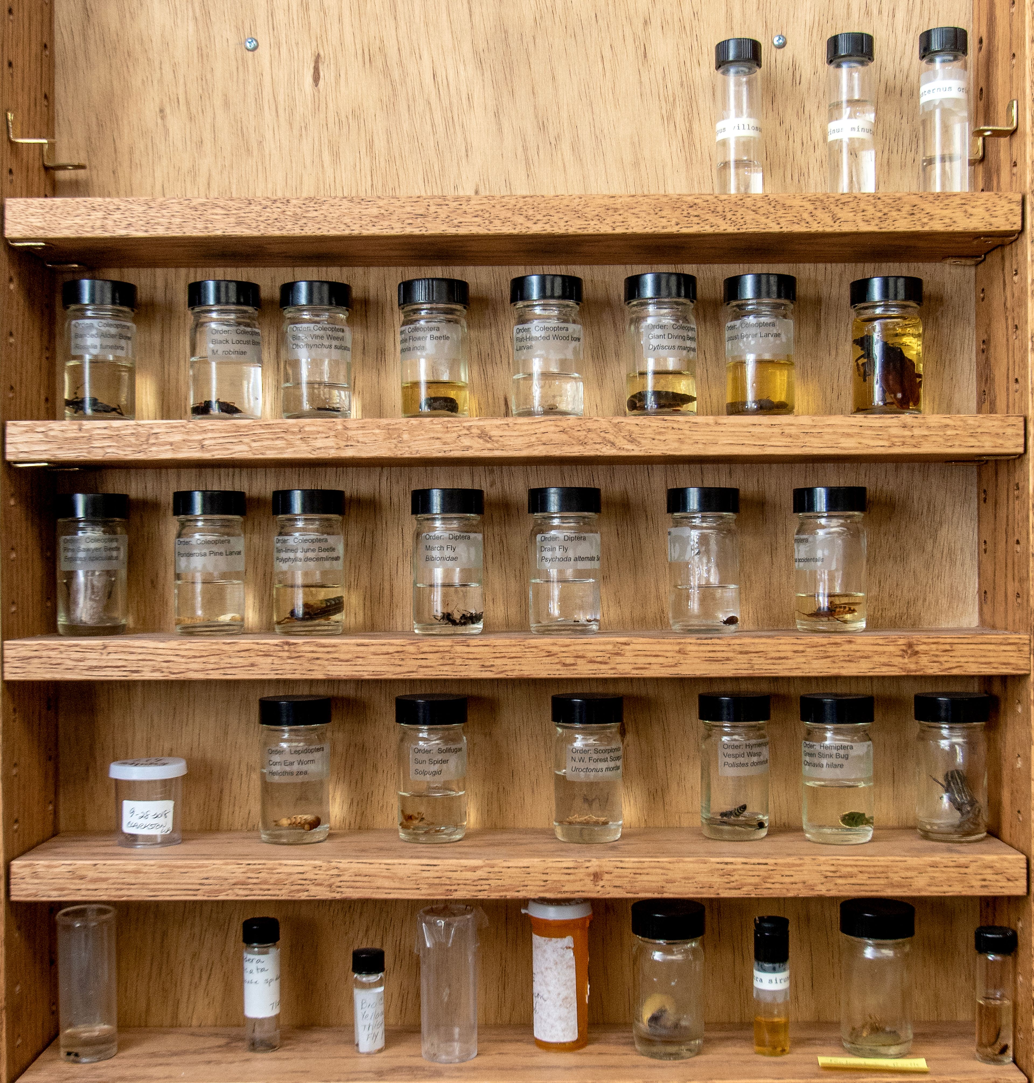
How far from the camera would you say the tall glass vial with black cap seen at [739, 116] is, in cm? Number only.
82.8
Estimate how far from the lens the clear glass vial seen at [943, 111] is. I need it in cm. Number only.
81.7
the depth at the small clear jar seen at [876, 977], in cm? Number only.
78.8
Checking: how far is the wooden shelf seen at [512, 437] from my camera right now, in cm? Number only.
77.7
Please tell me the depth of the black jar lid seen at [98, 293] as seen from the camera. I need it in cm. Number only.
81.5
Calculate the distance from the white paper label seen at [554, 989] to the wooden shelf seen at [512, 437]. I need it in cm. Number only.
26.6
The white paper label seen at [554, 989] — depth, in cm? Number only.
79.1
So how far away from us is point [386, 504] in this picture, in cm? Number only.
84.8
